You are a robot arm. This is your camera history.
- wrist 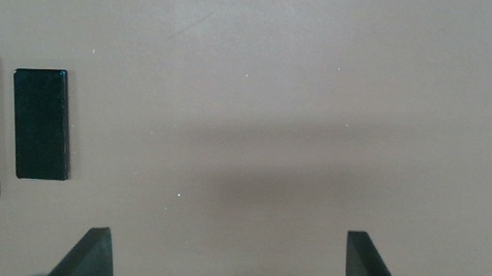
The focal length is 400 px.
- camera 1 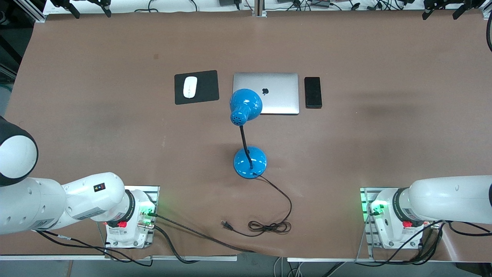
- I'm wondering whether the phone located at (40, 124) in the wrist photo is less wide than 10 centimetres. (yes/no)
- yes
